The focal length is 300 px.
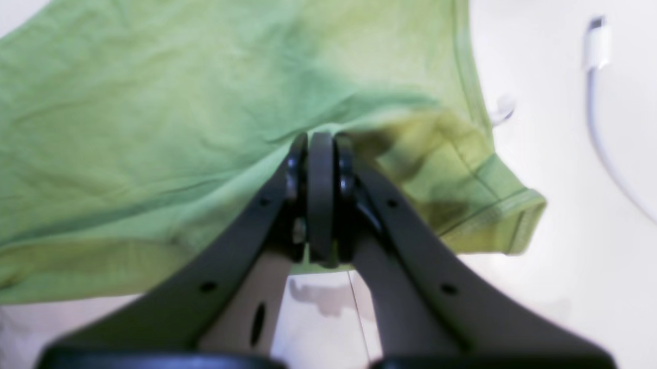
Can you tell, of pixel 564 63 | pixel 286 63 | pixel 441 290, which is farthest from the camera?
pixel 286 63

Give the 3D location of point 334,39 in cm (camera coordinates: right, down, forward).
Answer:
(0.4, -9.4, 19.1)

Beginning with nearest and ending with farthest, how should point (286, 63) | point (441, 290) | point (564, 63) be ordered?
point (441, 290) < point (564, 63) < point (286, 63)

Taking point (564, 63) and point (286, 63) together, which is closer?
point (564, 63)

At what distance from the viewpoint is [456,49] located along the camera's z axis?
6.87 inches

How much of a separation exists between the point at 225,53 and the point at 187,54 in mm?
32

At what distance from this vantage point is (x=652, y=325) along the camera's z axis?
0.546 ft

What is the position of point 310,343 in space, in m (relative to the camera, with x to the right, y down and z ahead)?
(-0.014, 0.120, 0.225)

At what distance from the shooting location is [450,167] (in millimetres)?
161

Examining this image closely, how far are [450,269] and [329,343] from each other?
0.19 metres

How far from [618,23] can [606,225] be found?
4.29 inches

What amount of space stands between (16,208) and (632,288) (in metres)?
0.44

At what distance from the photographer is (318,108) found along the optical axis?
0.20 meters

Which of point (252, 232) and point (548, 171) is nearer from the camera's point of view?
point (252, 232)

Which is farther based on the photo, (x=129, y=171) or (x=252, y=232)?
(x=129, y=171)

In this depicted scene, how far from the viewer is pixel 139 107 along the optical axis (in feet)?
0.76

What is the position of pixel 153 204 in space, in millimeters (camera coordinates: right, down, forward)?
(-131, 15, 222)

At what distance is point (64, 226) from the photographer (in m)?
0.24

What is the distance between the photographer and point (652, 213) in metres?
0.16

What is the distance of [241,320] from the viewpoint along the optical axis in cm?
6.2

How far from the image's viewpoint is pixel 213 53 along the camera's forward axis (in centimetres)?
21.6

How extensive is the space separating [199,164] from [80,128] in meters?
0.10

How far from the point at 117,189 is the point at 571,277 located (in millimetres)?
314
